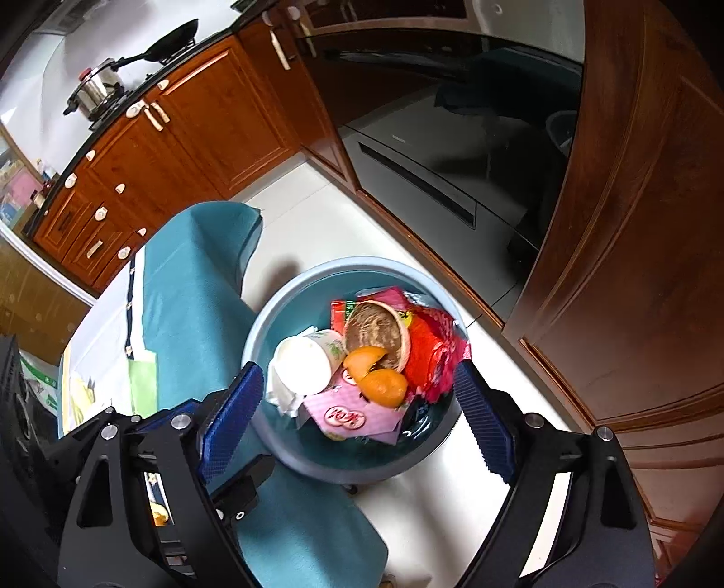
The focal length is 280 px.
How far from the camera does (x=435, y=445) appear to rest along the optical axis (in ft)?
0.67

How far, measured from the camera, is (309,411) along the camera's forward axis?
291 mm

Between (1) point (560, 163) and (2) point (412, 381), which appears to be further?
(2) point (412, 381)

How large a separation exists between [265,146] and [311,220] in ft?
1.44

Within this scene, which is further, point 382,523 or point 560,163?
point 382,523

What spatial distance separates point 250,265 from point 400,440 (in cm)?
92.5

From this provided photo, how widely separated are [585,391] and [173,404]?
0.61 metres

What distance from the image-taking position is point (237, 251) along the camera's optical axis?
20.72 inches

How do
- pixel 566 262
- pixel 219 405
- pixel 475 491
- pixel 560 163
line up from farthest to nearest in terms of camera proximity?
pixel 475 491 > pixel 566 262 > pixel 560 163 > pixel 219 405

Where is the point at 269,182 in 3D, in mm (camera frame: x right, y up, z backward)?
(-419, 519, -1207)

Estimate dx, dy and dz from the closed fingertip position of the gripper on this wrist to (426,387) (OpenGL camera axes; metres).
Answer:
(0.068, -0.059, -0.131)

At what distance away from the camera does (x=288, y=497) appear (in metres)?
0.18

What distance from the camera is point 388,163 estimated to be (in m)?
0.55

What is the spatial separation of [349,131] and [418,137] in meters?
0.28

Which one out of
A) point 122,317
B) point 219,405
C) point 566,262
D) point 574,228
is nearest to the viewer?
point 219,405

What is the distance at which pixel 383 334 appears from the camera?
35.7 cm

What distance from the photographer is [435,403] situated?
254mm

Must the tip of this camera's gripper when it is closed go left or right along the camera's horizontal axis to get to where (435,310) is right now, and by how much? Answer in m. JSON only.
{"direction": "right", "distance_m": 0.077}

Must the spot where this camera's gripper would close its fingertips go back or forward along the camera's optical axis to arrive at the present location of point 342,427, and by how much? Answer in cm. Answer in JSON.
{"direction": "forward", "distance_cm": 13.6}

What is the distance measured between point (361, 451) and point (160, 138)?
1197 mm

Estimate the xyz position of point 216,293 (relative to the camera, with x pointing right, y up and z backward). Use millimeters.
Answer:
(-174, -2, -311)

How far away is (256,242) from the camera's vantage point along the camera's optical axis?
570 millimetres

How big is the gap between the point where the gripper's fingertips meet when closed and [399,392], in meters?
0.16

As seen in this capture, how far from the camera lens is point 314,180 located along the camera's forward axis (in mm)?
1151

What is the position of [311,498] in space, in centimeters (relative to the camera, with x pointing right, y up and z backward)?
(-4.3, -19.2, -20.4)

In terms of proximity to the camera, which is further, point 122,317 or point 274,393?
point 122,317

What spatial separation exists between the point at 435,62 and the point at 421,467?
2.433ft
